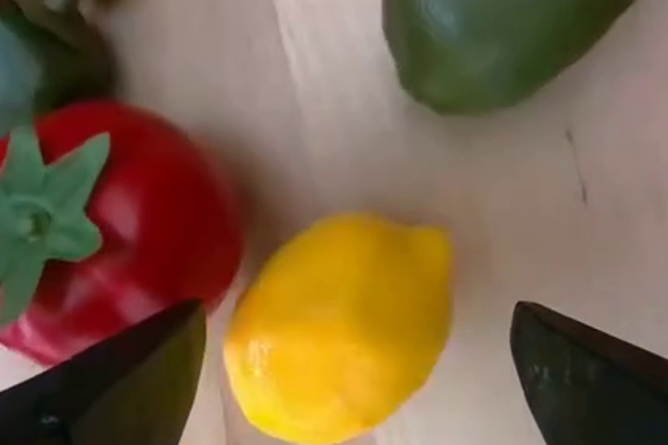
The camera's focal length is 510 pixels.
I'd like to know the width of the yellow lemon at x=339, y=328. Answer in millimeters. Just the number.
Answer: 54
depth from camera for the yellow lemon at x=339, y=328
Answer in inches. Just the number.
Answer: 4.4
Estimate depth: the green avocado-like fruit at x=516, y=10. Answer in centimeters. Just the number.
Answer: 10.2
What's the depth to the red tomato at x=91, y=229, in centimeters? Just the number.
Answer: 11.0
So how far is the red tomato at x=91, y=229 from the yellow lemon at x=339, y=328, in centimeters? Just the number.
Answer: 5.8
